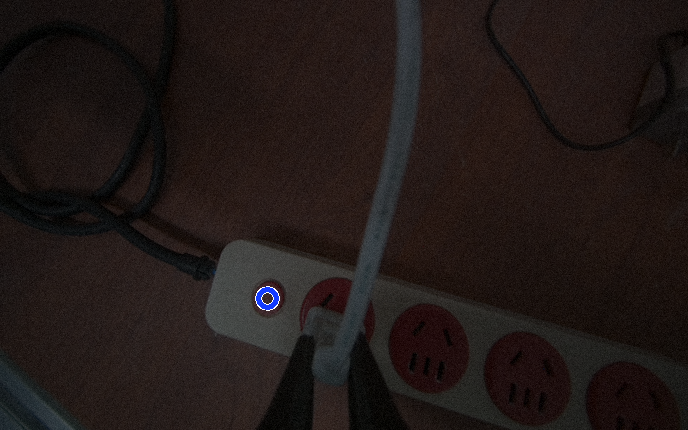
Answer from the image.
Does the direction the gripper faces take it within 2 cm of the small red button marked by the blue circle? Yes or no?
no
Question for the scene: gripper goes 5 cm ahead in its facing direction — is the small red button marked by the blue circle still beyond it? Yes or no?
no
